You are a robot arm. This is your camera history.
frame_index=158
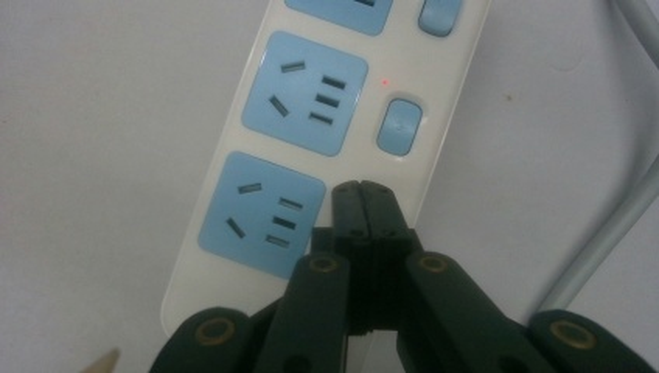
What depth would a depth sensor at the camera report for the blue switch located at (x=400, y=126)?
0.110 metres.

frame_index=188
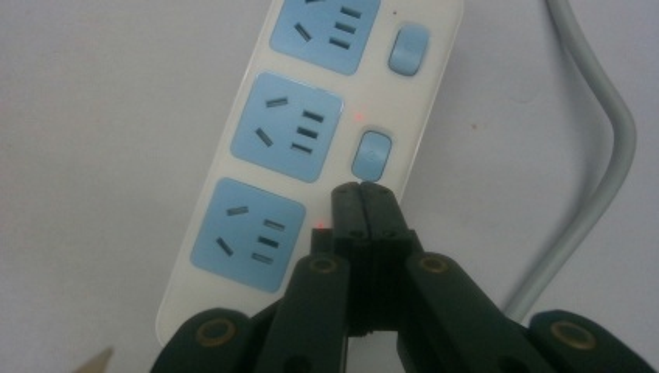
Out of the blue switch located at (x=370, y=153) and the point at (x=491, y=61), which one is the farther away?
The point at (x=491, y=61).

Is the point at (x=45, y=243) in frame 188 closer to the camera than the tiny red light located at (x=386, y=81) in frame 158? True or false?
False.

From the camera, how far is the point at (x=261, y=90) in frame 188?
0.124 metres.

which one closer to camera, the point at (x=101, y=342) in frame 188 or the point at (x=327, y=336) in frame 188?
The point at (x=327, y=336) in frame 188.

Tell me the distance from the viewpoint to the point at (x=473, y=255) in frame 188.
0.153 metres.

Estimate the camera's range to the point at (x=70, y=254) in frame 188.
0.149 metres.

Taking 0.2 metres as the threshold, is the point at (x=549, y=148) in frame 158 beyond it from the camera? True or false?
False.

